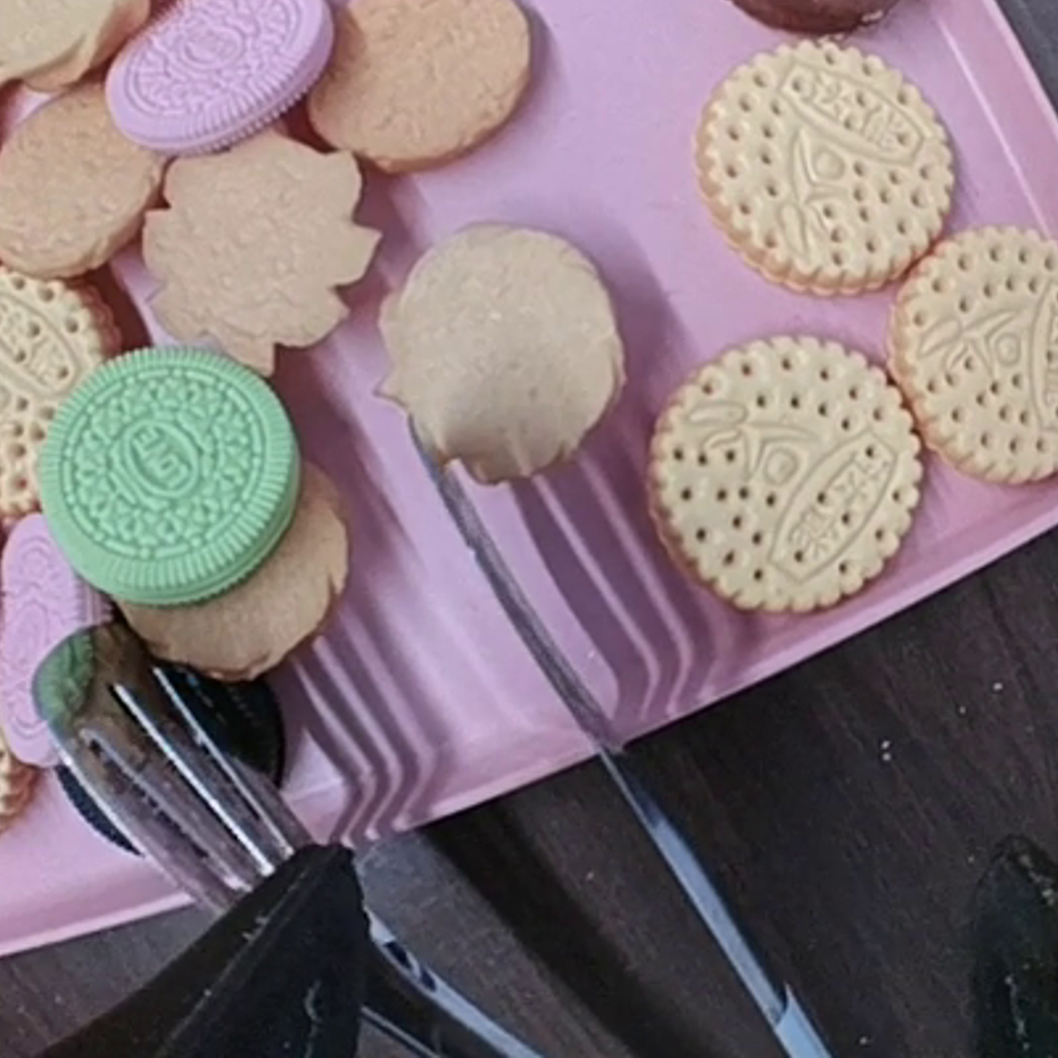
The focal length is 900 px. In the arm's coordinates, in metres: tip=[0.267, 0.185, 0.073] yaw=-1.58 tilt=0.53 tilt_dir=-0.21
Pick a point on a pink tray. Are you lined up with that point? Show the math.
Pink tray: at (423, 713)
Going straight down, the gripper lands at: (626, 765)
Offset right in the image: about -0.035 m
Offset up in the image: about 0.010 m
Image right, in the arm's axes = (cos(yaw), sin(yaw)) = (cos(-1.58), sin(-1.58)) = (-0.009, -1.000)
Image up, in the arm's axes = (-sin(yaw), cos(yaw)) = (1.000, -0.009)
Move = offset right * image right + offset up * image up = -0.035 * (-0.009, -1.000) + 0.010 * (1.000, -0.009) = (0.010, 0.035) m
Goal = tip + move = (0.267, 0.185) + (0.010, 0.035) = (0.277, 0.220) m
Distance to move = sqrt(0.010^2 + 0.035^2) = 0.036 m
Lined up (within 0.02 m)? 0.036 >= 0.02, so no
